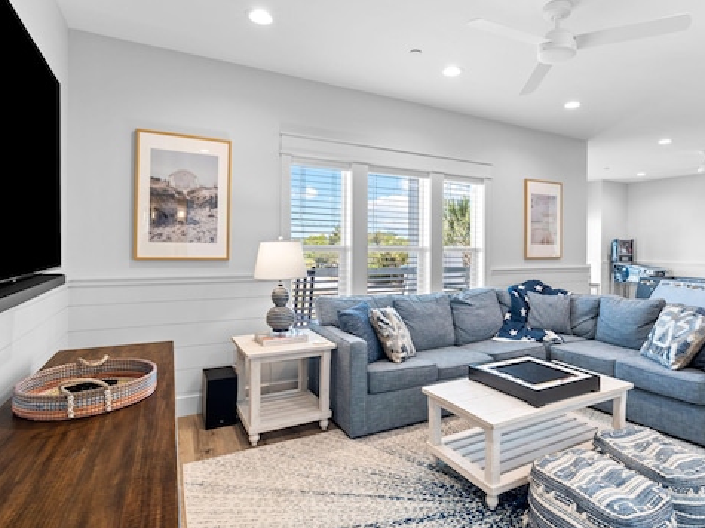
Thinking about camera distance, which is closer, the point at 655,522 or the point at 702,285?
the point at 655,522

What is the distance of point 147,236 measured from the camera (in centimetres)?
333

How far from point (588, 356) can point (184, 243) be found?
3207 millimetres

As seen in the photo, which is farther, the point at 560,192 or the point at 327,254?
the point at 560,192

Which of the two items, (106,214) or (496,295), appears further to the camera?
(496,295)

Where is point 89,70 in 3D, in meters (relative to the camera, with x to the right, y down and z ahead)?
(-1.77, -1.32, 3.17)

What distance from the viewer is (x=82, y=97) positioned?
10.3 ft

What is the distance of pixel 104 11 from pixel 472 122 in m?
3.37

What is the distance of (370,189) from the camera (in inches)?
164

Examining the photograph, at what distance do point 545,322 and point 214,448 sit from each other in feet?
9.75

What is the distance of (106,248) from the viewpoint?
3.25m

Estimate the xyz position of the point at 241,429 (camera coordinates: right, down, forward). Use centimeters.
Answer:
(-77, 116, 322)

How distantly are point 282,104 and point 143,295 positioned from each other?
1.85 metres

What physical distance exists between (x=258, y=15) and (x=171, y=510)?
9.11 feet

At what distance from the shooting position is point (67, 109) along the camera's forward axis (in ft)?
10.2

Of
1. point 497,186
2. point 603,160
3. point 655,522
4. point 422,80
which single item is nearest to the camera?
point 655,522

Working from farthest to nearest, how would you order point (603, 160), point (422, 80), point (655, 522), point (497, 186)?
1. point (603, 160)
2. point (497, 186)
3. point (422, 80)
4. point (655, 522)

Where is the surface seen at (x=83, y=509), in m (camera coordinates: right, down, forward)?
(-0.52, 0.48, 0.94)

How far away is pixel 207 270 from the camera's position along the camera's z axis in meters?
3.52

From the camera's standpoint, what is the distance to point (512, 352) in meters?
3.45

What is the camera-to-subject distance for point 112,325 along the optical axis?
3276 millimetres

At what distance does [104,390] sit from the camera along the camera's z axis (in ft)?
4.80

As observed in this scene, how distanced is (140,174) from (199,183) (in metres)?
0.39
